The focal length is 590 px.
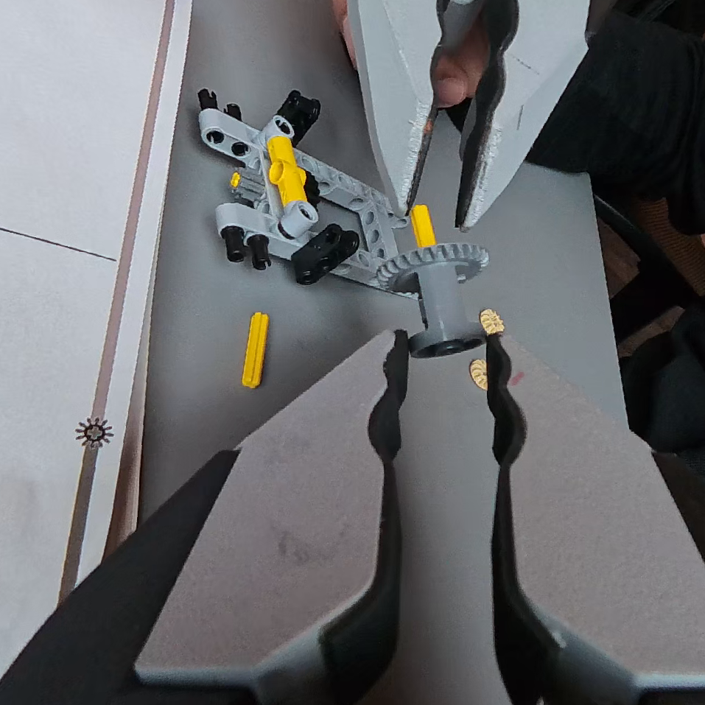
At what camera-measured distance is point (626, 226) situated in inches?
18.84

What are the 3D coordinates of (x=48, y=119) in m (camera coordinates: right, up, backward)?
(-0.068, 0.053, -0.157)

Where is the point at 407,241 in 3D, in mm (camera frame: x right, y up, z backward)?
(25, 44, -241)

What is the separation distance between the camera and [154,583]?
7.7 cm

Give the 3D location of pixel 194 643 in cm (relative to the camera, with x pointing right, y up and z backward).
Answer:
(-1.7, -3.3, -6.8)

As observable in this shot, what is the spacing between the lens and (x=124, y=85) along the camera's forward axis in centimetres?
17.0

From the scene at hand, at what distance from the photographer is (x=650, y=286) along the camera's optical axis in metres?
0.534

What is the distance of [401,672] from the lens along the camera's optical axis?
0.505ft

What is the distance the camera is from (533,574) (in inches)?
2.75

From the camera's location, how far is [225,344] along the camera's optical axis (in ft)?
0.562

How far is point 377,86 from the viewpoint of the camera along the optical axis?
6.08 inches

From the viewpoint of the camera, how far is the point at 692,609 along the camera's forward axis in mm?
63
